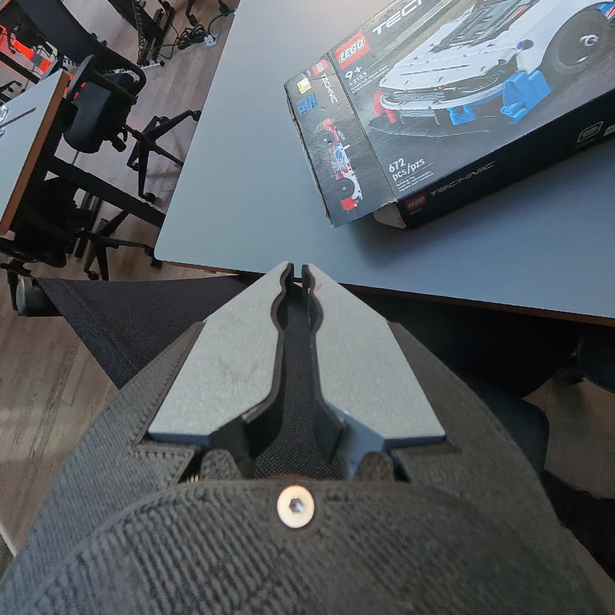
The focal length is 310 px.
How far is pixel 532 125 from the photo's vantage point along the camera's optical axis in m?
0.260

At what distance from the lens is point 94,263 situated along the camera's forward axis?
2.138 metres

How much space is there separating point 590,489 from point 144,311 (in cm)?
110.7

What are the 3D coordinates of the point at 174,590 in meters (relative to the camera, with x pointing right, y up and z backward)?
(-0.018, -0.038, -0.043)

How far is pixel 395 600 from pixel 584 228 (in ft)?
1.187

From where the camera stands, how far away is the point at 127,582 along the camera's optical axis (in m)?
0.043

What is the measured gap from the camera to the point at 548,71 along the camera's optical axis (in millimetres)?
264

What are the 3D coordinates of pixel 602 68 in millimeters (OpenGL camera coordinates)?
(238, 194, -245)

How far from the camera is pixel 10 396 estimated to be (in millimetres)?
2390

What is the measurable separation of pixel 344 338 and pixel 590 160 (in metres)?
0.363

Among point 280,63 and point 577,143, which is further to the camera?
point 280,63

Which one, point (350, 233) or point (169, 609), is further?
point (350, 233)

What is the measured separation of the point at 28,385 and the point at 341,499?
10.299 ft

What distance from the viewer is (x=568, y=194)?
0.297m

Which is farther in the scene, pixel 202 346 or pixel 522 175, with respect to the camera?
pixel 522 175

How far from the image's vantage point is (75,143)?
5.391ft

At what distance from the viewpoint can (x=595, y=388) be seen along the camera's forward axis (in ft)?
2.785

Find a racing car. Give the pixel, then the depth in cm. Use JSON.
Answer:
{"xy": [486, 88], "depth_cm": 28.7}
